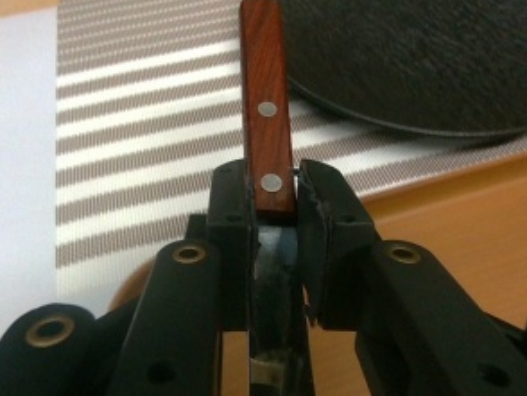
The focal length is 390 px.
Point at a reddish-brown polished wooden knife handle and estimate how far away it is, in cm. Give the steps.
Position in the image: (264, 67)
Endpoints: (243, 111), (288, 107)
Size in the image = sqrt((288 - 243)^2 + (111 - 107)^2) = 45 px
Actual size ≈ 1.3 cm
Depth = focal length * actual size / size in the image = 390 * 1.3 / 45 = 11.3 cm
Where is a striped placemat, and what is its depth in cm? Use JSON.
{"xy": [151, 92], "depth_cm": 23.7}
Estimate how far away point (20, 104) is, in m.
0.239
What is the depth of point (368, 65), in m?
0.224
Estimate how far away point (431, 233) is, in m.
0.170
